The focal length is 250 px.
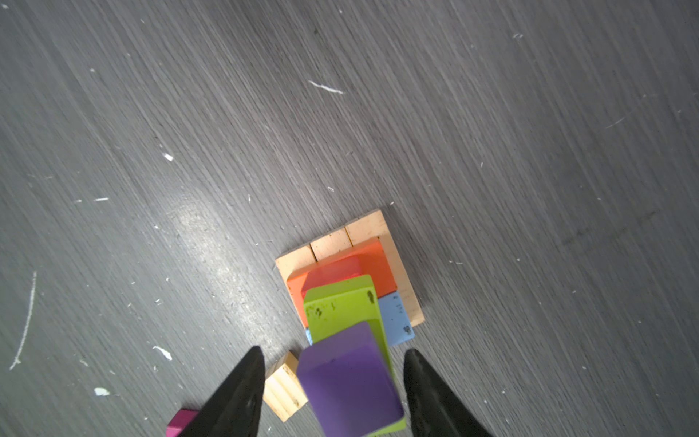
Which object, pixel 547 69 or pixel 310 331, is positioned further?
pixel 547 69

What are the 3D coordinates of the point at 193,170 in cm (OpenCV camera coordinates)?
(-9.8, -3.2, 16.9)

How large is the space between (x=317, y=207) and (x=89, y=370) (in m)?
0.212

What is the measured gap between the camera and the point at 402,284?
0.158m

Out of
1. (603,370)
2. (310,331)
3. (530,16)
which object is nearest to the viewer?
(310,331)

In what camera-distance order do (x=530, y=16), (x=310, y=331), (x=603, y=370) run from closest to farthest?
(x=310, y=331), (x=530, y=16), (x=603, y=370)

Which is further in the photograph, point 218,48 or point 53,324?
point 53,324

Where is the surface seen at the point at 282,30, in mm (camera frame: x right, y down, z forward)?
(-34, -115, 159)

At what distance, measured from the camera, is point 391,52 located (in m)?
0.158

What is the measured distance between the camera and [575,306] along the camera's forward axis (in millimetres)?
170

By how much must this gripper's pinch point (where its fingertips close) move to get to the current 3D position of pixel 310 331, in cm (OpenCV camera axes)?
(-0.9, -0.8, 0.6)

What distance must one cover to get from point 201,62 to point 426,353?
0.799 feet

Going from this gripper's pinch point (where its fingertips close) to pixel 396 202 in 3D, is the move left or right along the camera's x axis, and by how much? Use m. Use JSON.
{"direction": "right", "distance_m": 0.042}

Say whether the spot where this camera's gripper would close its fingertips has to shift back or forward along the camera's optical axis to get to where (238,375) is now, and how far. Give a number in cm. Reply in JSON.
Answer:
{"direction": "back", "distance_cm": 1.7}

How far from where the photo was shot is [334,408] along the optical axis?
0.087m

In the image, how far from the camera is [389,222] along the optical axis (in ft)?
0.553

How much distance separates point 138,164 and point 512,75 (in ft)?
0.840

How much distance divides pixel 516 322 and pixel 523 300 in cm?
1.5

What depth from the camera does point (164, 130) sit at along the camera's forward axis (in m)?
0.168

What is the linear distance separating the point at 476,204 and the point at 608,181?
0.086 m

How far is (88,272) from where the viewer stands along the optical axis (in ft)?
0.589

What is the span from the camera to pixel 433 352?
0.579ft

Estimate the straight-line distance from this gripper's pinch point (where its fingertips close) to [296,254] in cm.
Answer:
7.5

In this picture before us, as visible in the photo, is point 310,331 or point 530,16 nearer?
point 310,331

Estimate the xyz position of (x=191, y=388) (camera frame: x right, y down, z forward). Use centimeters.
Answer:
(-10.9, 12.0, 18.6)

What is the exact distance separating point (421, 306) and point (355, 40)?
0.173 metres

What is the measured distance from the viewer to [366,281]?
4.06 inches
